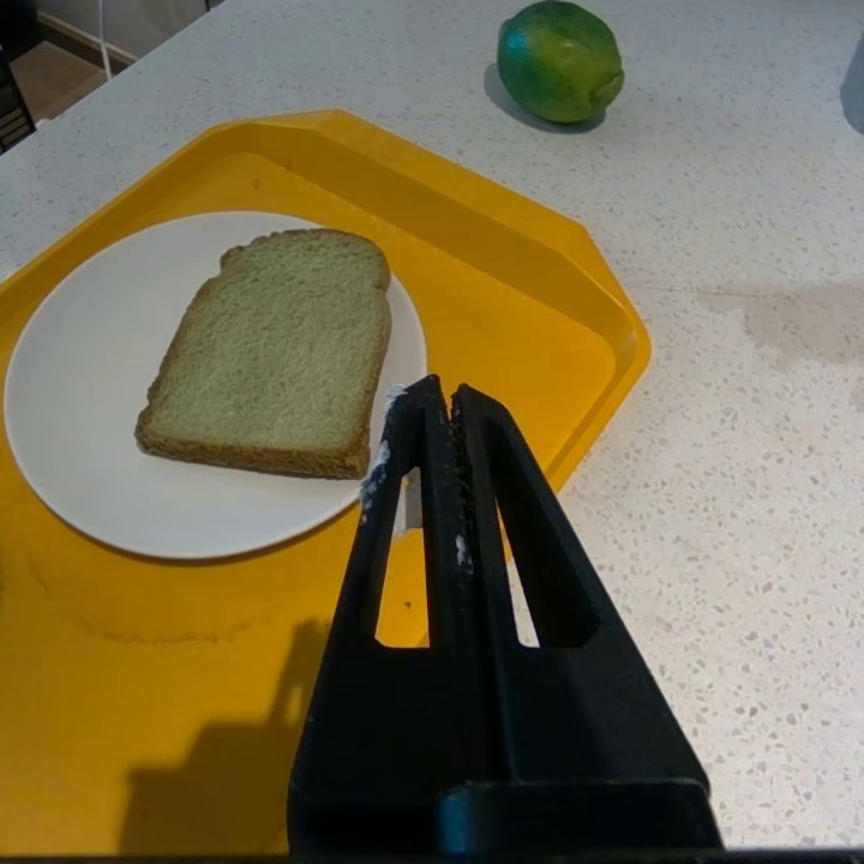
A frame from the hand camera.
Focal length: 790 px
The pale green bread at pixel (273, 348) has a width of 10.1 cm.
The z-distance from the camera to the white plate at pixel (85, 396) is 37.5 cm.
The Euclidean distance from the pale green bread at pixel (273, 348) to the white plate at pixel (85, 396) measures 9.4 cm.
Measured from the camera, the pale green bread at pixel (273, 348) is 36.6 cm away.
